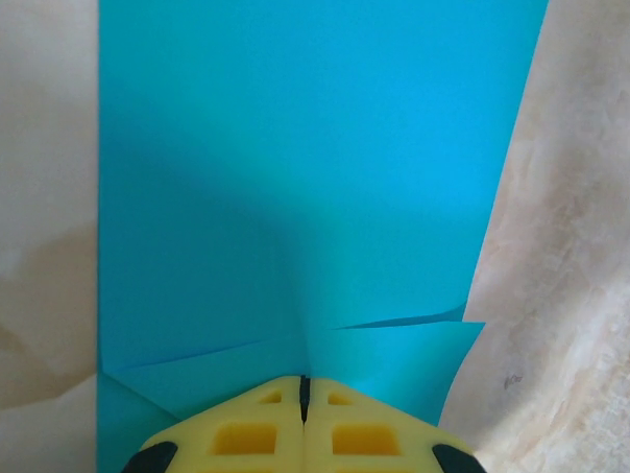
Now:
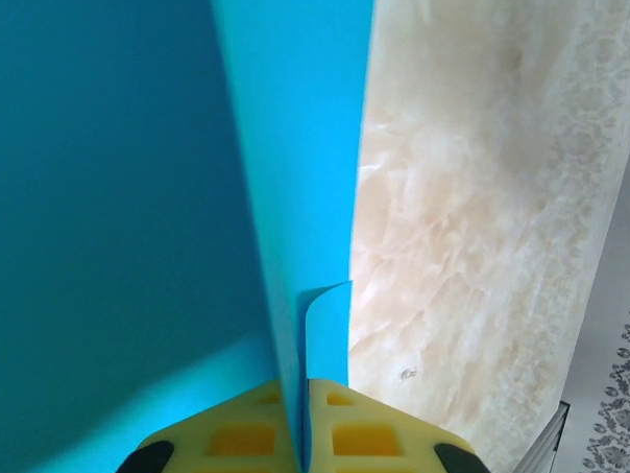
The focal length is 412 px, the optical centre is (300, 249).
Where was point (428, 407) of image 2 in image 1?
[530, 419]
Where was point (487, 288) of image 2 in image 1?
[609, 286]
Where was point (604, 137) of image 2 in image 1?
out of view
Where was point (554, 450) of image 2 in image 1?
out of view
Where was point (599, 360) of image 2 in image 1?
out of view
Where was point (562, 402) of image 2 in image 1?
out of view
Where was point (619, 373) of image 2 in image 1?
out of view
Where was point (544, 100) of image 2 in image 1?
out of view
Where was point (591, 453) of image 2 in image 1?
out of view
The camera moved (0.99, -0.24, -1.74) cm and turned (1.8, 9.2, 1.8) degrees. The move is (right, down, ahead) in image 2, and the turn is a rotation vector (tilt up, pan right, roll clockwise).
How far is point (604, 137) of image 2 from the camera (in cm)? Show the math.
In image 1: out of view, so can't triangulate
Estimated depth ≈ 35.0 cm
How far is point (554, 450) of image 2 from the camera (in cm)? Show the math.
In image 1: out of view, so can't triangulate
Estimated depth ≈ 60.0 cm
